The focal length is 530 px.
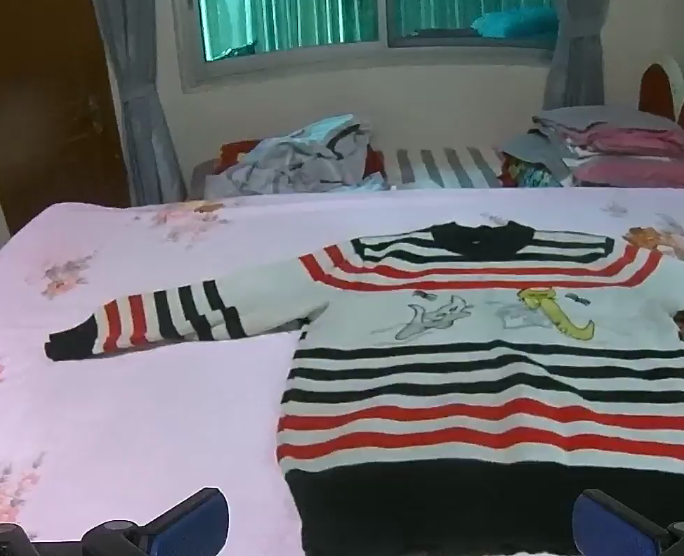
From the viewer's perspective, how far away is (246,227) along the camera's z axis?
877mm

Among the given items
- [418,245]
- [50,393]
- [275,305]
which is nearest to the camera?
[50,393]

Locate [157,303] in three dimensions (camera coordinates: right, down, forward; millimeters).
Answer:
(-248, 27, 674)

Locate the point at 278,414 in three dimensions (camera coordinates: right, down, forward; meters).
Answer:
(-0.062, 0.127, 0.482)

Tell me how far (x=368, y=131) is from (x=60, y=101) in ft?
4.627

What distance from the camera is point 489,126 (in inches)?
83.67

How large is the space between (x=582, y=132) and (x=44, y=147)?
2233 mm

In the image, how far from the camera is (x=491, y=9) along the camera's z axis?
207.8 cm

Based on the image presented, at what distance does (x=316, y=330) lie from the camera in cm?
59.1

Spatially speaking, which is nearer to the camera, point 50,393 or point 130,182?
point 50,393

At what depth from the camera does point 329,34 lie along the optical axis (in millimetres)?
2140

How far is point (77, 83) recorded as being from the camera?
200.9 centimetres

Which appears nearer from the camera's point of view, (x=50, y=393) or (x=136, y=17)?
(x=50, y=393)

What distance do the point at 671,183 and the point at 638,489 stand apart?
118.1cm

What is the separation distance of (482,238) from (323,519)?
1.659 feet

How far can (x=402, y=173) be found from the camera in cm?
191.0

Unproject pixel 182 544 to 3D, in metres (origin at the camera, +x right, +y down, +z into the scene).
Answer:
(-0.038, 0.058, 0.104)

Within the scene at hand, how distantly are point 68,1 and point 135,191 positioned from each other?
3.184 feet

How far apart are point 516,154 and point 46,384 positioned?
61.51 inches

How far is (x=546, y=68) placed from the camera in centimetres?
200.9

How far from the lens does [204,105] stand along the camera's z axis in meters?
2.148

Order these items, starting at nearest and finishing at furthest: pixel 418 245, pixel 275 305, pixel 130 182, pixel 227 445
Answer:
pixel 227 445
pixel 275 305
pixel 418 245
pixel 130 182

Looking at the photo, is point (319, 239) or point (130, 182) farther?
point (130, 182)
